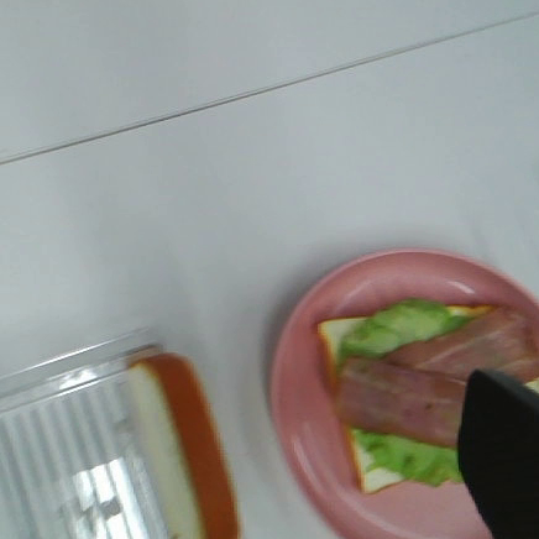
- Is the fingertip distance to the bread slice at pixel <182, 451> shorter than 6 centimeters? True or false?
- False
